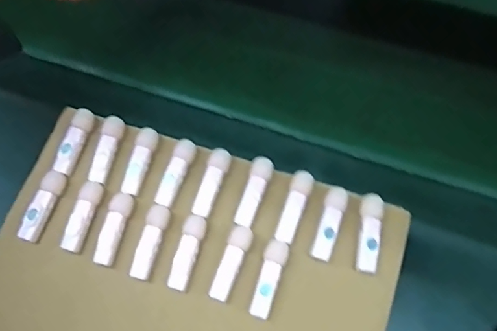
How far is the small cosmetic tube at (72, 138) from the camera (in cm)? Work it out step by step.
Edges: (87, 110), (59, 173)
Actual span ≈ 6.5 cm
Apparent span = √((87 - 59)² + (173 - 110)²) = 69 px
Focal length ≈ 460 px
Depth = focal length · actual span / apparent span = 460 · 6.5 / 69 = 43.3 cm
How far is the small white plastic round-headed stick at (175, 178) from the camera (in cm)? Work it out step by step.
Edges: (189, 141), (161, 206)
Actual span ≈ 6.4 cm
Apparent span = √((189 - 161)² + (206 - 141)²) = 71 px
Depth = focal length · actual span / apparent span = 460 · 6.4 / 71 = 41.5 cm
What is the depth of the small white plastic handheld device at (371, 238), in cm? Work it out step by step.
Edges: (373, 193), (366, 273)
Actual span ≈ 6.9 cm
Apparent span = √((373 - 366)² + (273 - 193)²) = 80 px
Depth = focal length · actual span / apparent span = 460 · 6.9 / 80 = 39.7 cm
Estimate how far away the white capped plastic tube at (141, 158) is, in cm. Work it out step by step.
Edges: (151, 128), (127, 194)
Actual span ≈ 6.4 cm
Apparent span = √((151 - 127)² + (194 - 128)²) = 70 px
Depth = focal length · actual span / apparent span = 460 · 6.4 / 70 = 42.1 cm
